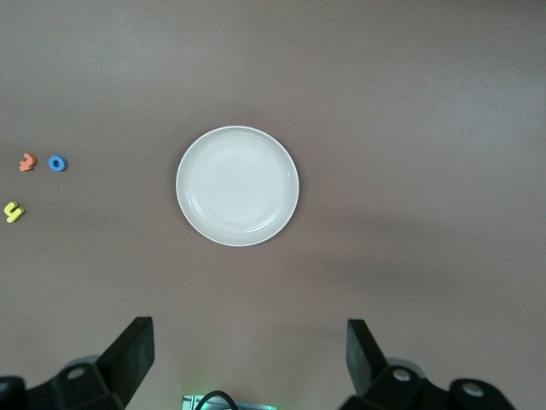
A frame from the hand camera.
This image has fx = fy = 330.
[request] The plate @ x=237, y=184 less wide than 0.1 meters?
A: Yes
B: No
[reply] B
